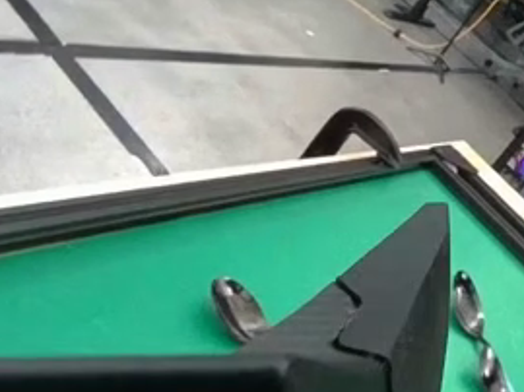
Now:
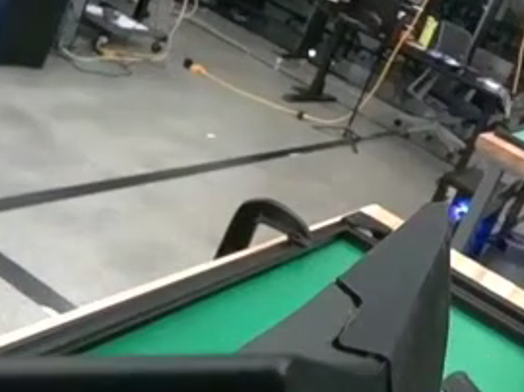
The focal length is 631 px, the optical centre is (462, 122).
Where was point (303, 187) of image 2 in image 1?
[386, 104]
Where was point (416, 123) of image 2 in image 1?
[506, 67]
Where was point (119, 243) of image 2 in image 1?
[209, 115]
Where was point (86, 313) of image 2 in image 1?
[184, 181]
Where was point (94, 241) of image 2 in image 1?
[187, 107]
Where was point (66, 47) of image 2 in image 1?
out of view
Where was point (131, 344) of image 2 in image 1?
[218, 221]
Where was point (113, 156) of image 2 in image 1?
[219, 31]
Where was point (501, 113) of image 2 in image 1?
out of view
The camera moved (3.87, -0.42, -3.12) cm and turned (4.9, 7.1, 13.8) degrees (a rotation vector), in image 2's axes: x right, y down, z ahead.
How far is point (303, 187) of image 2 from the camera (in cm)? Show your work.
Match in image 1: (386, 104)
Lens distortion: small
With the camera's turn undone = (386, 104) rotated by (-4.9, -7.1, -13.8) degrees = (310, 186)
Shift in x = 310 - 303 = 7 px, too small to triangulate
Depth ≈ 312.8 cm
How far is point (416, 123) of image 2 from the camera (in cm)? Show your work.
Match in image 1: (506, 67)
Lens distortion: small
With the camera's turn undone = (506, 67) rotated by (-4.9, -7.1, -13.8) degrees = (421, 121)
Shift in x = 421 - 416 = 5 px, too small to triangulate
Depth ≈ 492.2 cm
